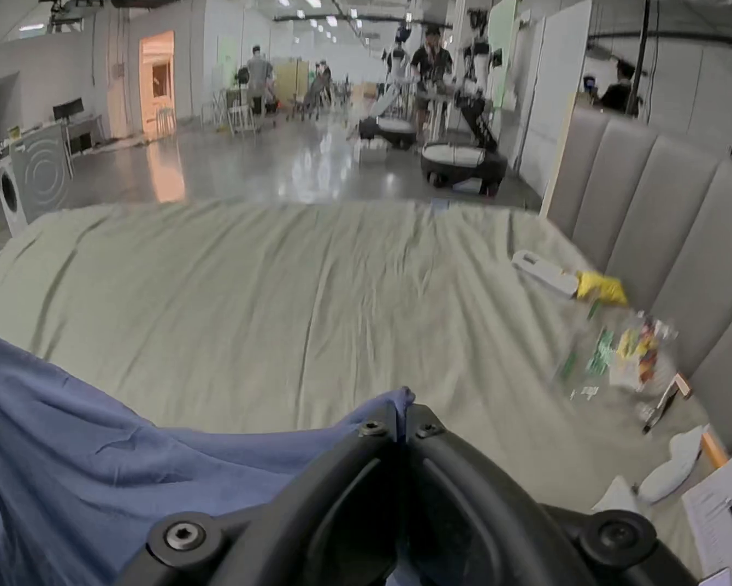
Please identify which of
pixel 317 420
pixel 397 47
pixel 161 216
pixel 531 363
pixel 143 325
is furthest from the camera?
pixel 397 47

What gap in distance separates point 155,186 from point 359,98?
4.520 metres

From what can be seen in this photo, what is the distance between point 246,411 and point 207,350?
0.388ft

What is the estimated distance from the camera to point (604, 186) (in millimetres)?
527

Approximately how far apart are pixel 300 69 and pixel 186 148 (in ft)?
10.107

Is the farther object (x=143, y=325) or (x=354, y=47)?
(x=354, y=47)

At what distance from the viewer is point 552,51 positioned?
183.3cm

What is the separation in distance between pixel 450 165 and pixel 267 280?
2.084 meters

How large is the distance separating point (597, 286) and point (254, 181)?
9.112 feet

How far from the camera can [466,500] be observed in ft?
0.200

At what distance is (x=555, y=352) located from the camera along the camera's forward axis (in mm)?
395

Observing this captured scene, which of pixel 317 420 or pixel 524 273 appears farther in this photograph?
pixel 524 273

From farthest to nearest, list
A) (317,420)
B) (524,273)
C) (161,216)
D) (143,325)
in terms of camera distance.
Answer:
(161,216) > (524,273) > (143,325) > (317,420)

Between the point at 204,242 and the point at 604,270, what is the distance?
0.889 metres

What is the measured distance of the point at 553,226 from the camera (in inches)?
29.36

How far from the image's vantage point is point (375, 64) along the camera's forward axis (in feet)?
17.457

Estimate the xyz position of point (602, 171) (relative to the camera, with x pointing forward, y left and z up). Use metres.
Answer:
(0.527, -0.531, 0.274)

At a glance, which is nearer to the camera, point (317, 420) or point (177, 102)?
point (317, 420)

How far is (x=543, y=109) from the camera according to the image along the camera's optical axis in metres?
2.162

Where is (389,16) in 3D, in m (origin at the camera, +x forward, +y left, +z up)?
(4.842, -0.313, 5.872)

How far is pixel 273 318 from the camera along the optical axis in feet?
1.487

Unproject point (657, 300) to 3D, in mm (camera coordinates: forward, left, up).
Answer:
(391, -523, -22)

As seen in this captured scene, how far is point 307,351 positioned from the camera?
1.333ft
